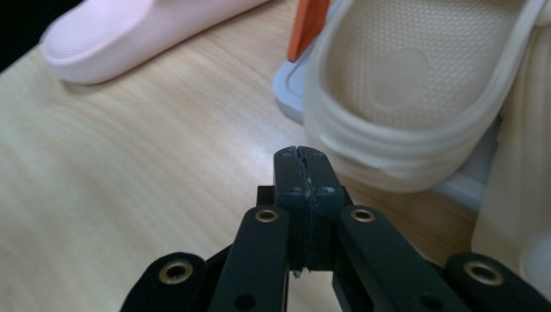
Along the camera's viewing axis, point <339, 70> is 13.4 centimeters out.
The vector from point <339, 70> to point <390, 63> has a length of 2.6 centimeters.
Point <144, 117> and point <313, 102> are 15.1 centimeters apart.
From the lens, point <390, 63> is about 13.7 centimeters away.
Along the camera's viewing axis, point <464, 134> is 10.3 centimeters out.
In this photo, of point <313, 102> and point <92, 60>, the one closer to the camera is point <313, 102>.
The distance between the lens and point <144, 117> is 21.7 centimeters.
